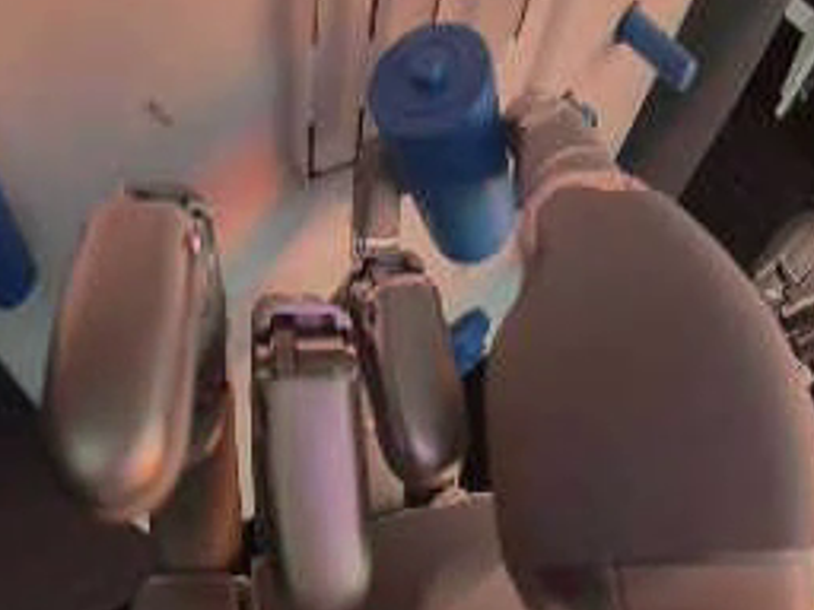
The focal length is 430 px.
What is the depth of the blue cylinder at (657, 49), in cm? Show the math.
True size ≈ 4.6 cm
Edge pixels: (620, 16), (694, 82)
Size in pixels = √((694 − 620)² + (82 − 16)²) = 99 px
Distance from the camera = focal length × true size / size in pixels = 430 × 4.6 / 99 = 20.0 cm
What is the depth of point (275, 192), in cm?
13.8
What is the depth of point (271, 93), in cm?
11.6
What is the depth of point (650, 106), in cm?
33.0
